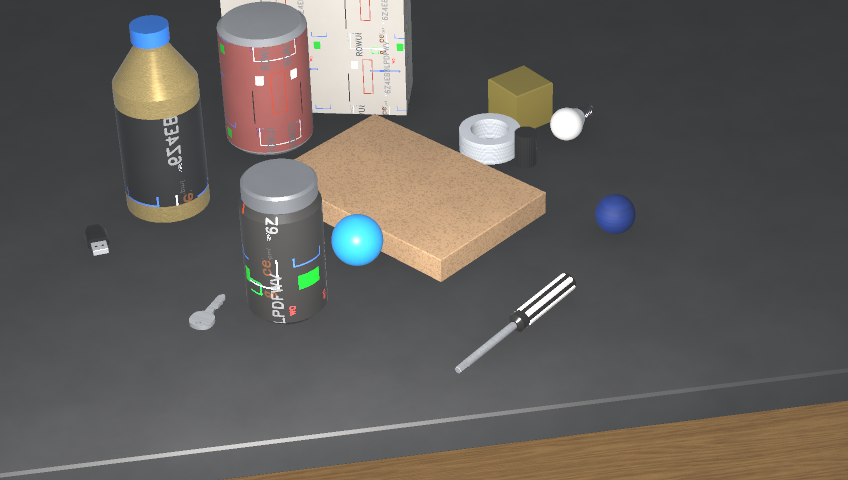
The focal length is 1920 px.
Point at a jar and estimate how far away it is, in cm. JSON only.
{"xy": [283, 241], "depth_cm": 136.8}
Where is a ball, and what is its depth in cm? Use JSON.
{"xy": [615, 214], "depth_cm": 148.5}
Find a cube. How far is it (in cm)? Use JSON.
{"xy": [521, 97], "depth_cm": 161.0}
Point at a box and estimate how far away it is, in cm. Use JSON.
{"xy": [420, 195], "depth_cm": 151.9}
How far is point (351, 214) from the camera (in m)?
1.50
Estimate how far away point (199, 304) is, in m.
1.44
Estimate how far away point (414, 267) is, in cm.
147.1
